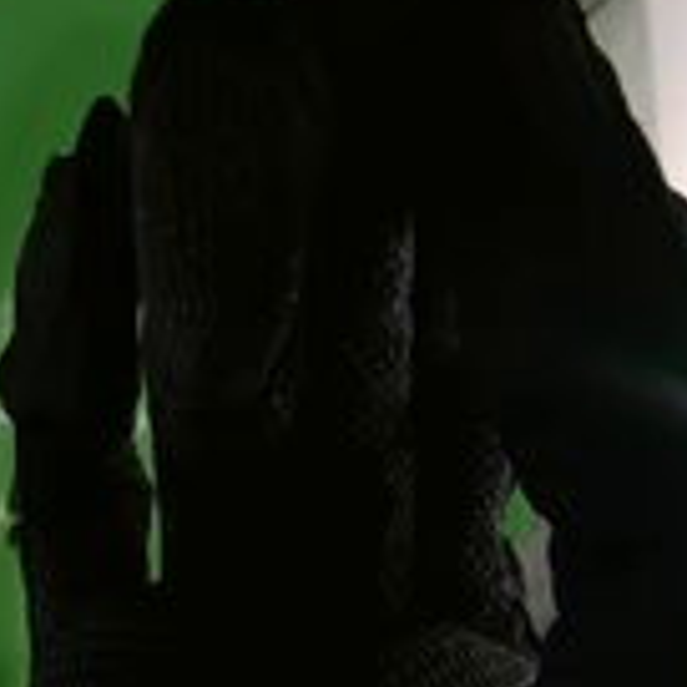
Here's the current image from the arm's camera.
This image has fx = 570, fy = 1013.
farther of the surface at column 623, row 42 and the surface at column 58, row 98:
the surface at column 623, row 42
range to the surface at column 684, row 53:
2309 mm
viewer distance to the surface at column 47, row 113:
1082 mm
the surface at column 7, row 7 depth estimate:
1029 mm
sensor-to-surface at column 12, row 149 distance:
1062 mm
